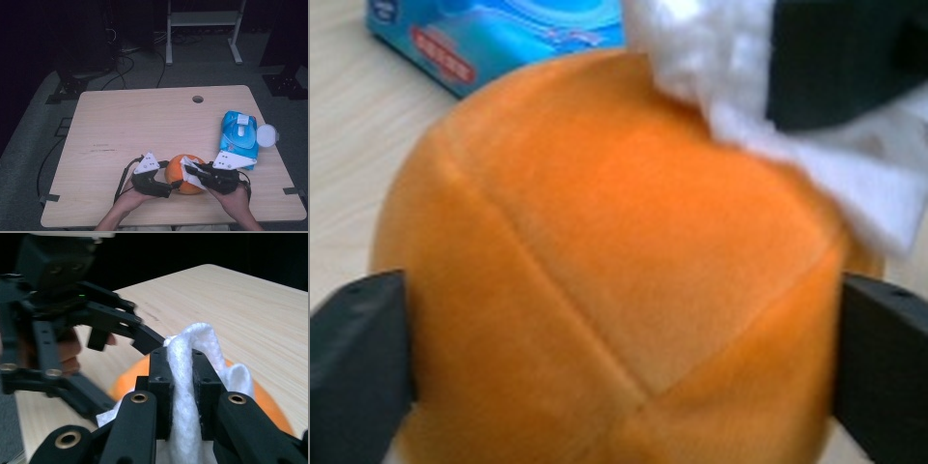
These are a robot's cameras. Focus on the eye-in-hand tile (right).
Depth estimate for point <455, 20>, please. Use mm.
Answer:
302 millimeters.
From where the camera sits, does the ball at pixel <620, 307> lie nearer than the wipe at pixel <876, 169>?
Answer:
Yes.
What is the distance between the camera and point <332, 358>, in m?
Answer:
0.062 meters.
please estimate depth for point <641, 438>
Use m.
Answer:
0.076 meters.
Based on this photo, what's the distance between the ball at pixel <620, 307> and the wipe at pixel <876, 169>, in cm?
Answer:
5.4 centimeters.
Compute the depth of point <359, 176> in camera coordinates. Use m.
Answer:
0.261 meters.
